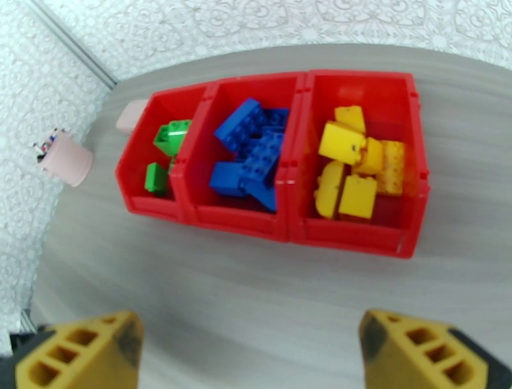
Operator: If a push sent the yellow lego @ (328, 192) sliding away from the blue lego @ (246, 122), which direction would it head from the camera's viewpoint, right or left?
Robot: right
Operator: Drawing a vertical line through the blue lego @ (246, 122), how many of the yellow brick @ (342, 143) and the blue lego @ (246, 122) lie strictly to its left in the picture: one or none?
Robot: none
